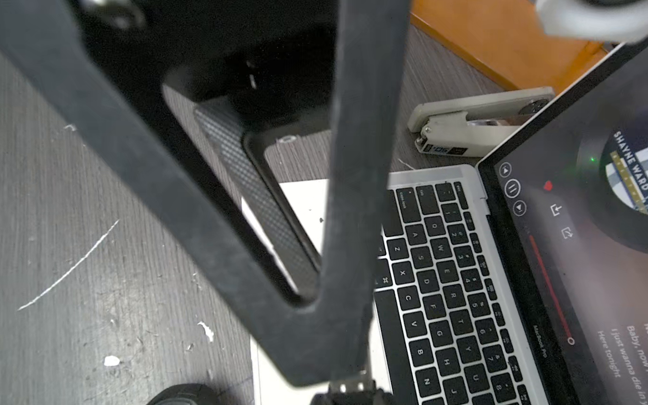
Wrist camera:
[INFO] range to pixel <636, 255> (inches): 6.4
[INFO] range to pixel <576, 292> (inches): 7.7
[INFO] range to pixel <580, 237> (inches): 7.6
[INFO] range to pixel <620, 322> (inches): 6.7
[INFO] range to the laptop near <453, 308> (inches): 9.4
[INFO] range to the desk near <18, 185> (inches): 10.8
